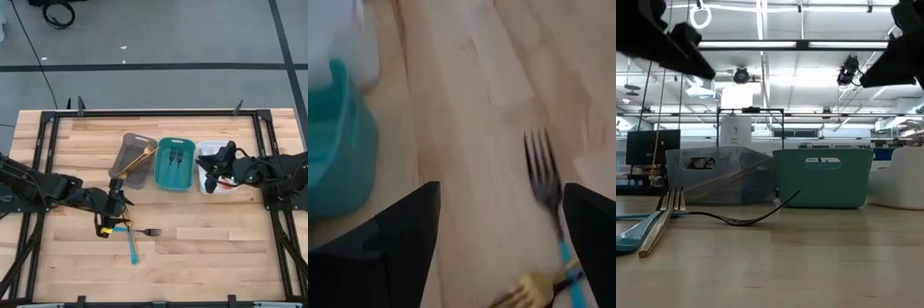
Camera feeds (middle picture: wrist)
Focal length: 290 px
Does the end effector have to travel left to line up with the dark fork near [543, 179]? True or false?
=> false
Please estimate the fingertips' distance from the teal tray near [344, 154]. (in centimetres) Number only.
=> 16.3
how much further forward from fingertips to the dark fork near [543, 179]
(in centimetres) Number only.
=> 13.2
